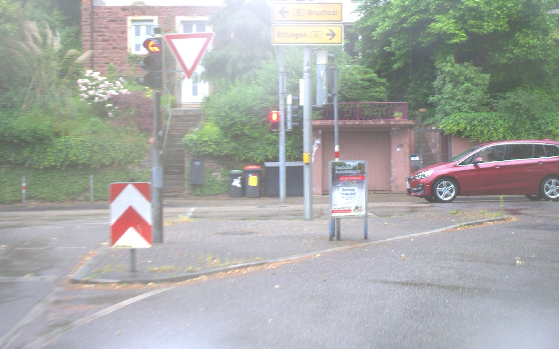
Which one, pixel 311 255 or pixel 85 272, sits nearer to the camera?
pixel 85 272

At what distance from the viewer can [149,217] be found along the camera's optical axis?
11.6 m

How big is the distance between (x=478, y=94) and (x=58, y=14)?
18.6m

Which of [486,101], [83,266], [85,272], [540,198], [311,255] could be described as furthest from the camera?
[486,101]

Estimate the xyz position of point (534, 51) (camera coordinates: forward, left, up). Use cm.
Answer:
(3477, -894, 413)

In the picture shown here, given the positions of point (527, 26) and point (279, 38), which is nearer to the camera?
point (279, 38)

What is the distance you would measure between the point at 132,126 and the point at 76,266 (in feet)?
74.5

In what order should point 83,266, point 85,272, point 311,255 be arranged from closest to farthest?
point 85,272 → point 83,266 → point 311,255

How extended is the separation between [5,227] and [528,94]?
2514 centimetres

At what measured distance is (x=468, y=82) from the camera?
34388mm

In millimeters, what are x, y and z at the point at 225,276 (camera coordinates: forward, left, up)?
(11454, 604, -1205)

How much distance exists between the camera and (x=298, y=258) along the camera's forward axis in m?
13.2

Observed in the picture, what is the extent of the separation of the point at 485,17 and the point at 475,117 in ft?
12.6

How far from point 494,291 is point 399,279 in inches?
50.5

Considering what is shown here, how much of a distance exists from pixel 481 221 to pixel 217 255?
22.3ft

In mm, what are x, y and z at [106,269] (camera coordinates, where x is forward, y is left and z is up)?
(11578, 1987, -1132)

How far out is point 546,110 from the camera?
33.2 meters

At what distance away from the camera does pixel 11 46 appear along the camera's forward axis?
1328 inches

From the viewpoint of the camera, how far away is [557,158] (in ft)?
83.8

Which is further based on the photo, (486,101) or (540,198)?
(486,101)

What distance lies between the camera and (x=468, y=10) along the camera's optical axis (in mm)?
34483

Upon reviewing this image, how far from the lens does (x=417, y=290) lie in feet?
34.2

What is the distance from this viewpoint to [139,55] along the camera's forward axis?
135ft
